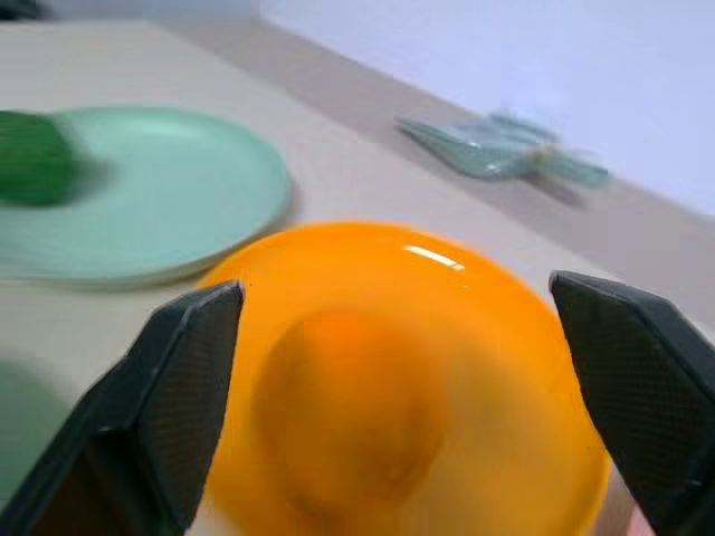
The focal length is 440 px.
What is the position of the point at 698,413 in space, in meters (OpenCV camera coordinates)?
(0.048, 0.020, 0.060)

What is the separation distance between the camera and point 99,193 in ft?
0.912

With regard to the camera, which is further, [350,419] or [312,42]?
[312,42]

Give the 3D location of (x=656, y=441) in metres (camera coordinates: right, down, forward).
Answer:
(0.048, 0.027, 0.068)

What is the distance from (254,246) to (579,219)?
291 millimetres

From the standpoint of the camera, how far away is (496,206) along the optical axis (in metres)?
0.373

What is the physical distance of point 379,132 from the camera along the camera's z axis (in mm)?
449

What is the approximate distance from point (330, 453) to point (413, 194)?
239 mm

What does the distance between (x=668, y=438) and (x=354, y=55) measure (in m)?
0.659

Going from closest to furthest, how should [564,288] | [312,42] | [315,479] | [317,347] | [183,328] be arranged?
1. [183,328]
2. [564,288]
3. [315,479]
4. [317,347]
5. [312,42]

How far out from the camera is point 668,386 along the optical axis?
6.5 cm

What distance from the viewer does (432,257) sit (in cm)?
26.9

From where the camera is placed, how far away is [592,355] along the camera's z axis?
8.5cm

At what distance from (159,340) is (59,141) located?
250 mm

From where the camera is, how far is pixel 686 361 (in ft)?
0.205

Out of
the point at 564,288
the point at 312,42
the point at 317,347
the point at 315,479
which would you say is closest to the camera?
the point at 564,288

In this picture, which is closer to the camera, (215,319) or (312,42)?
(215,319)

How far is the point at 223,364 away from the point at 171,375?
0.023m

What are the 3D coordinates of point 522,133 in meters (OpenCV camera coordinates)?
(0.186, -0.147, 0.479)

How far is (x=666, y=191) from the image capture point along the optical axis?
44.0 centimetres

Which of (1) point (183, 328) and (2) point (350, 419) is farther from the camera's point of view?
(2) point (350, 419)

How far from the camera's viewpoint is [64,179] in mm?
256

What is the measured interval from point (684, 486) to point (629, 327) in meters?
0.024
